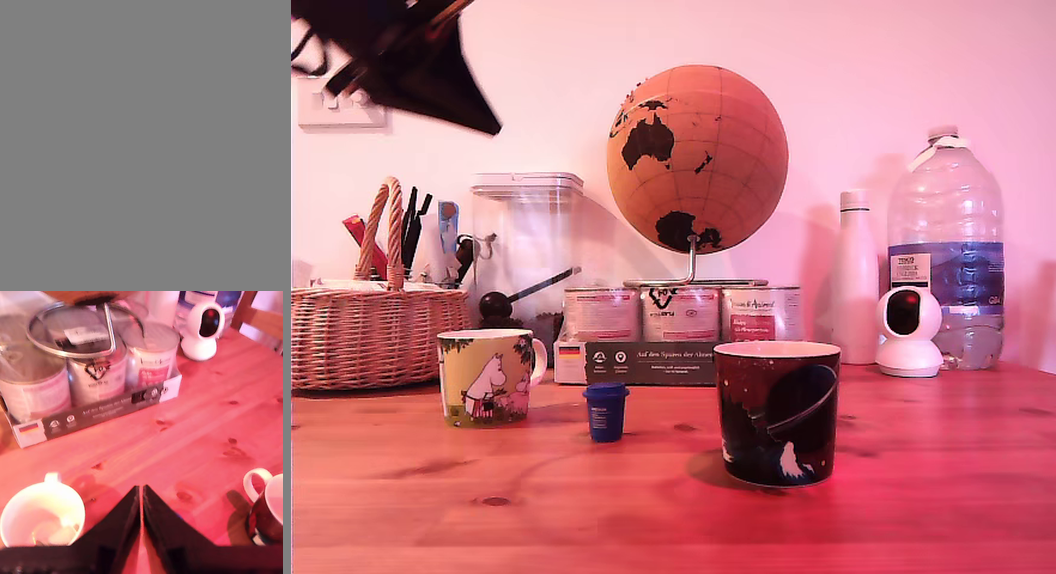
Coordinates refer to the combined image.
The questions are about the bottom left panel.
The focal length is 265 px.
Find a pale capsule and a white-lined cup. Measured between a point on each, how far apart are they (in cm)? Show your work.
Pale capsule: pixel (58, 531), depth ≈ 33.3 cm
White-lined cup: pixel (43, 520), depth ≈ 33.7 cm
Gap in the image plane ≈ 2.4 cm
Depth gap = 33.7 − 33.3 = 0.4 cm
Straight-line distance = √(gap in the image plane² + depth gap²) = √(2.4² + 0.4²) = 2.4 cm
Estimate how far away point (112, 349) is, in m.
0.393
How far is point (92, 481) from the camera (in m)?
0.392
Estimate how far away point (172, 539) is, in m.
0.079
